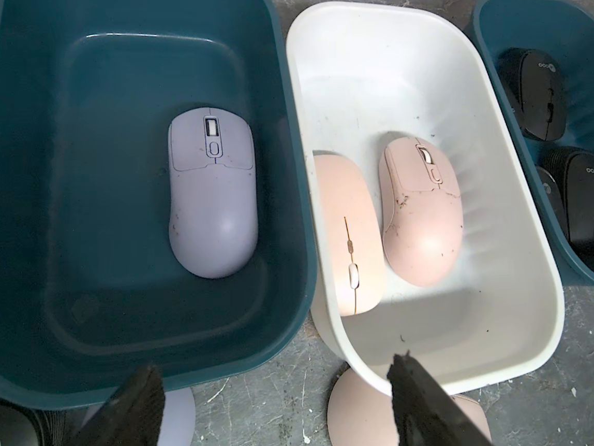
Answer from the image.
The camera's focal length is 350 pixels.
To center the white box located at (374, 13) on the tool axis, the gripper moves 7 cm right and 8 cm up.
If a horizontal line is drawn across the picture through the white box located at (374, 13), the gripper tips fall below it.
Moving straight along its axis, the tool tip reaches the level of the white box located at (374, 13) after 23 cm.
